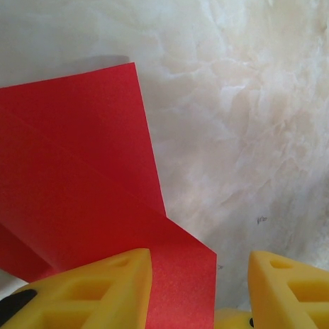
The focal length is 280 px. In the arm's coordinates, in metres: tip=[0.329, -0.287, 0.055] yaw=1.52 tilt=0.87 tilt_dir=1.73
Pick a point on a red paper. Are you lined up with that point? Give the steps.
Red paper: pixel (69, 173)
Where the gripper would land if lowered straight down: (183, 253)
Offset right in the picture ≈ -0.028 m
Offset up in the picture ≈ 0.033 m
Picture right, in the arm's axes = (cos(yaw), sin(yaw)) = (cos(1.52), sin(1.52)) = (0.051, 0.999)
Picture up, in the arm's axes = (-sin(yaw), cos(yaw)) = (-0.999, 0.051)
Move = offset right × picture right + offset up × picture up = -0.028 × (0.051, 0.999) + 0.033 × (-0.999, 0.051) = (-0.034, -0.026) m
New position = tip + move = (0.329, -0.287) + (-0.034, -0.026) = (0.295, -0.313) m
Distance to move = √((-0.034)² + (-0.026)²) = 0.043 m
Lined up (within 0.02 m)? 0.043 ≥ 0.02, so no
